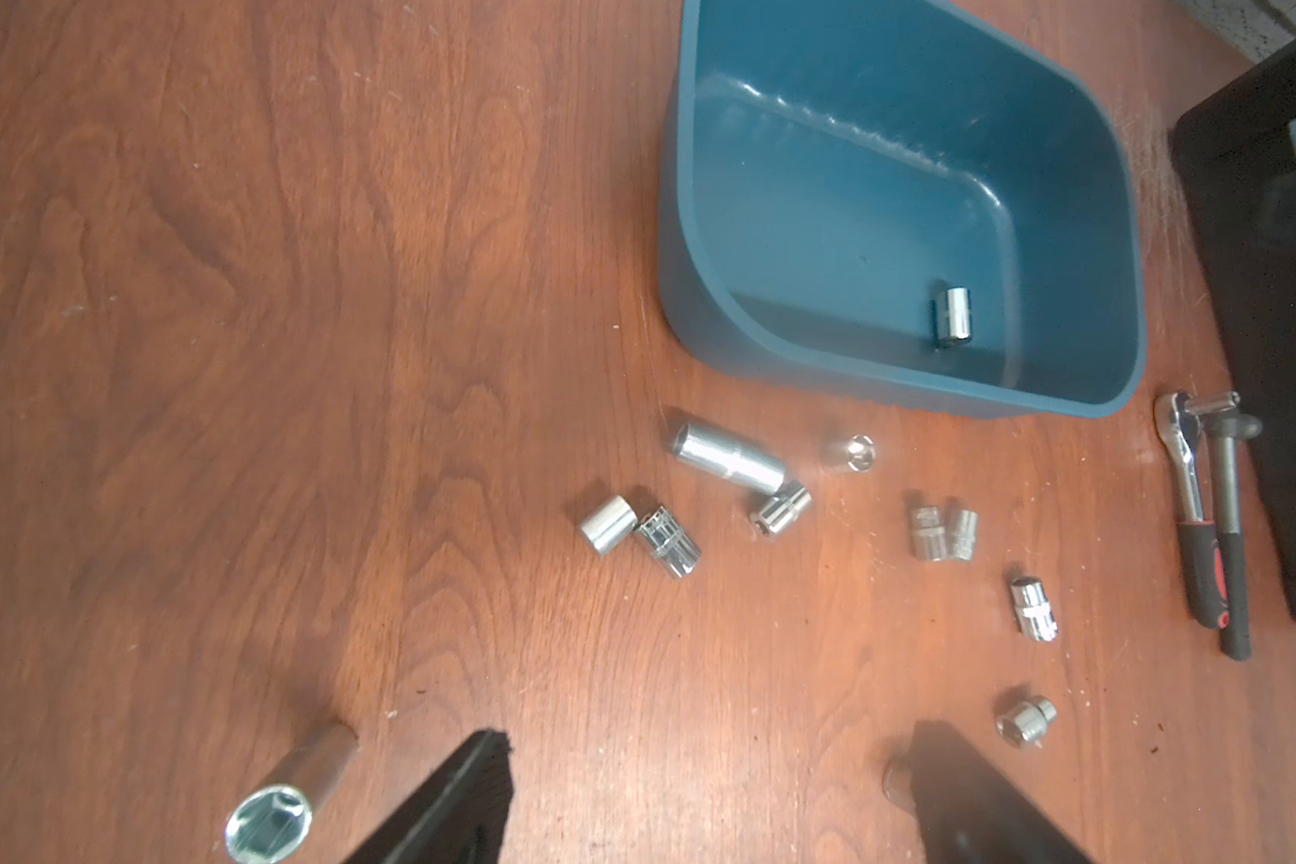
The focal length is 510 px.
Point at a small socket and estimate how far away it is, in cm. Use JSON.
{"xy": [790, 503], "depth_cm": 22.8}
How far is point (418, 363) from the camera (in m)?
0.193
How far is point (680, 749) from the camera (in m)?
0.212
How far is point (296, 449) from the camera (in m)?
0.176
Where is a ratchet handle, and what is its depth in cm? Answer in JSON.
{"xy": [1197, 531], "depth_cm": 34.5}
